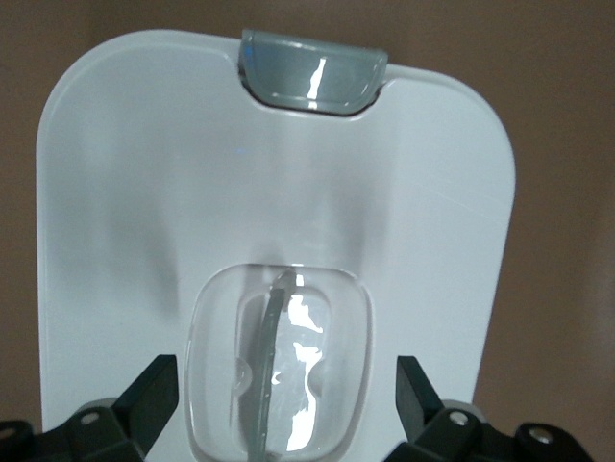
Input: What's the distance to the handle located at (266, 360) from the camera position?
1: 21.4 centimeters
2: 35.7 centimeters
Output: 1: 21.4 centimeters
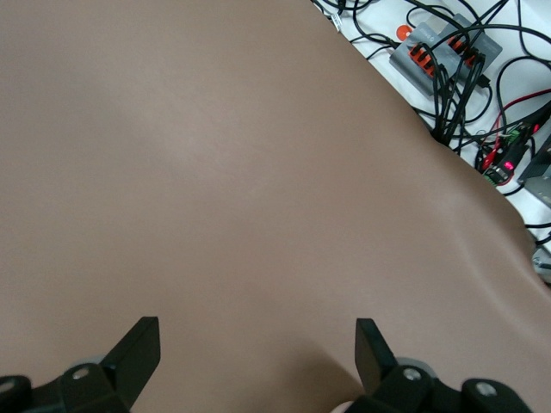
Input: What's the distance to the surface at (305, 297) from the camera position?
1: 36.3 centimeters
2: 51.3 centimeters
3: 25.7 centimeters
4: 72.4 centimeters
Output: 2: 51.3 centimeters
